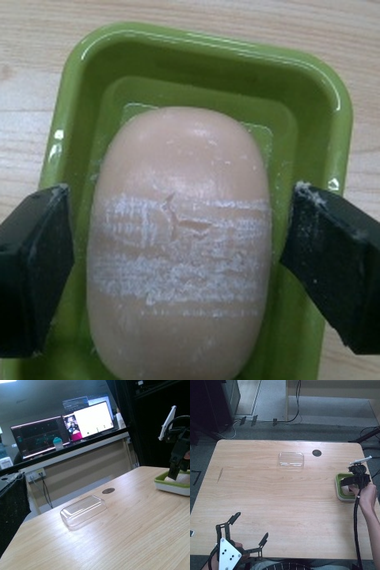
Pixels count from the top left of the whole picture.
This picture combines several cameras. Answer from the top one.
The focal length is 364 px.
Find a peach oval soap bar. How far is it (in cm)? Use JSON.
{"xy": [179, 250], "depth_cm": 8.9}
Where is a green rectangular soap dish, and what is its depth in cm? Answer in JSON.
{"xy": [307, 92], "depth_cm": 11.2}
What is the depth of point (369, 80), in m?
0.147
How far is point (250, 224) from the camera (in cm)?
9.1
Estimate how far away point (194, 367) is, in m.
0.087
